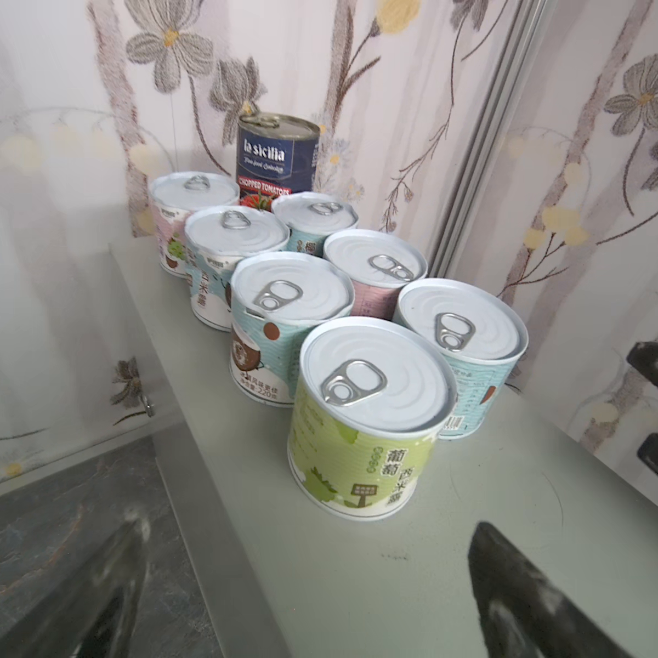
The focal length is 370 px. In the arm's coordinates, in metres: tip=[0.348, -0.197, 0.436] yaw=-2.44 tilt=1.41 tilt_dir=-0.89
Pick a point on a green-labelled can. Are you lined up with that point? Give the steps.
Green-labelled can: pixel (377, 382)
Spot straight below the gripper: (280, 644)
Offset right in the image: about 0.036 m
Offset up in the image: about 0.075 m
Image right, in the arm's axes = (cos(yaw), sin(yaw)) = (cos(-2.44), sin(-2.44)) = (-0.764, -0.645)
Image up, in the arm's axes = (-sin(yaw), cos(yaw)) = (0.645, -0.764)
Move = offset right * image right + offset up * image up = 0.036 * (-0.764, -0.645) + 0.075 * (0.645, -0.764) = (0.021, -0.081) m
Target = tip + move = (0.348, -0.197) + (0.021, -0.081) = (0.369, -0.278) m
Length of the move = sqrt(0.021^2 + (-0.081)^2) = 0.084 m
Lined up (within 0.02 m)? 0.084 >= 0.02, so no
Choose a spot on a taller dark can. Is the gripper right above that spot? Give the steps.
Taller dark can: pixel (278, 138)
Spot straight below the gripper: (280, 644)
Offset right in the image: about -0.024 m
Offset up in the image: about 0.280 m
Image right, in the arm's axes = (cos(yaw), sin(yaw)) = (cos(-2.44), sin(-2.44)) = (-0.764, -0.645)
Image up, in the arm's axes = (-sin(yaw), cos(yaw)) = (0.645, -0.764)
Move = offset right * image right + offset up * image up = -0.024 * (-0.764, -0.645) + 0.280 * (0.645, -0.764) = (0.199, -0.198) m
Target = tip + move = (0.348, -0.197) + (0.199, -0.198) = (0.547, -0.395) m
Length of the move = sqrt(0.199^2 + (-0.198)^2) = 0.281 m
Lined up (within 0.02 m)? 0.281 >= 0.02, so no
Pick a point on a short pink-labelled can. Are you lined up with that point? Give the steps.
Short pink-labelled can: pixel (377, 259)
Spot straight below the gripper: (280, 644)
Offset right in the image: about 0.054 m
Offset up in the image: about 0.190 m
Image right, in the arm's axes = (cos(yaw), sin(yaw)) = (cos(-2.44), sin(-2.44)) = (-0.764, -0.645)
Image up, in the arm's axes = (-sin(yaw), cos(yaw)) = (0.645, -0.764)
Move = offset right * image right + offset up * image up = 0.054 * (-0.764, -0.645) + 0.190 * (0.645, -0.764) = (0.081, -0.180) m
Target = tip + move = (0.348, -0.197) + (0.081, -0.180) = (0.429, -0.377) m
Length of the move = sqrt(0.081^2 + (-0.180)^2) = 0.197 m
Lined up (within 0.02 m)? 0.197 >= 0.02, so no
